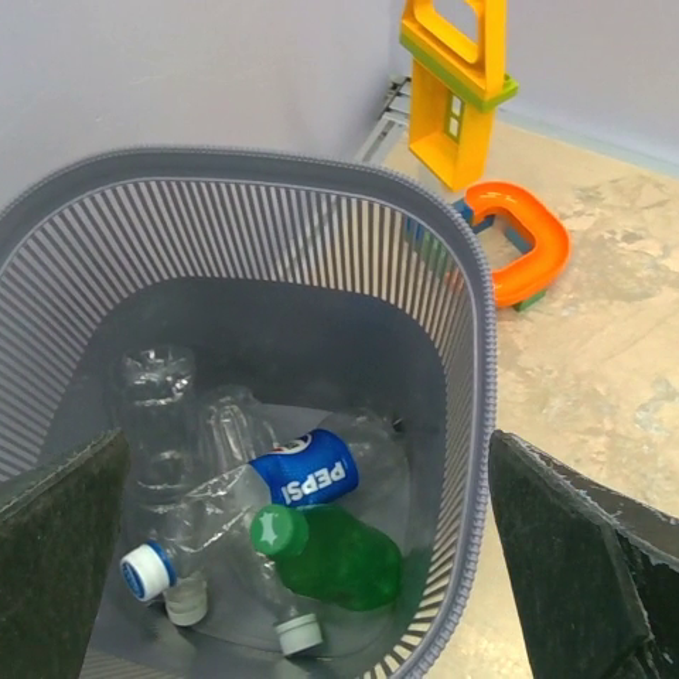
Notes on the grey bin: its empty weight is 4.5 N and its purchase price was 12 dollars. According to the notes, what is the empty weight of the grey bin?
The grey bin's empty weight is 4.5 N.

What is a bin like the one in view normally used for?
It is normally used to hold rubbish, recycling or other loose items.

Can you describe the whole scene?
A grey bin with slatted sides stands on a beige, patchy floor near pale walls, holding a green bottle and several clear ones, one with a blue label. Behind it are yellow and orange plastic pieces that look like parts of a toy. Two dark gripper fingers reach in from the left and right edges.

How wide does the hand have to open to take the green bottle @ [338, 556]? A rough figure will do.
6 centimetres

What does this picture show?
It shows a grey plastic bin with several plastic bottles inside, seen from above between two dark gripper fingers.

